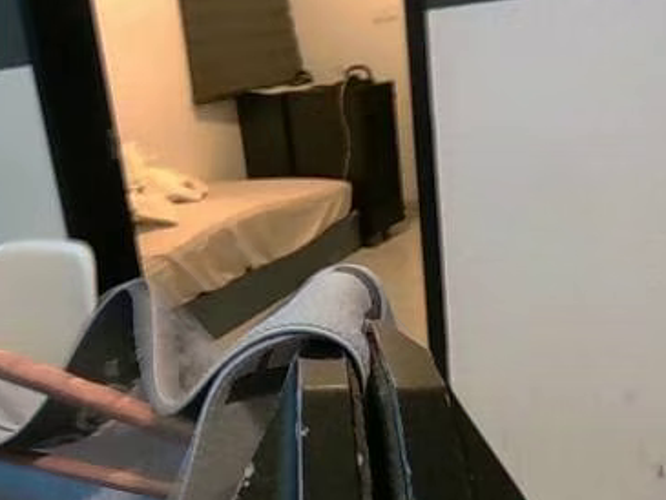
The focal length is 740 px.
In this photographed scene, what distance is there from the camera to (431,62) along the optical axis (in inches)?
40.61

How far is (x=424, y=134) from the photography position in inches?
41.67

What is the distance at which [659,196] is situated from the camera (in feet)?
3.105

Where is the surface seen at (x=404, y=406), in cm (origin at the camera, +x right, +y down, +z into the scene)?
(0.8, 1.7, 8.2)

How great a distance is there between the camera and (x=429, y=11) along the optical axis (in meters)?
1.015

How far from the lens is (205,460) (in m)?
0.106

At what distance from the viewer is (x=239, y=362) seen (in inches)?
4.11

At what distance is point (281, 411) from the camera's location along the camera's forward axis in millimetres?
83

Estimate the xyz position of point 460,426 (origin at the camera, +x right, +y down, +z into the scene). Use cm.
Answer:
(1.4, 1.9, 8.2)

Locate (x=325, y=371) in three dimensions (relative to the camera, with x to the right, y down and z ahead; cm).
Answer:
(-0.1, 1.4, 8.8)

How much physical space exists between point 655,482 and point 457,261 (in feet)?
1.323

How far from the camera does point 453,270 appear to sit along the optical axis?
107.9cm

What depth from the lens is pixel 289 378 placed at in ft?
0.286
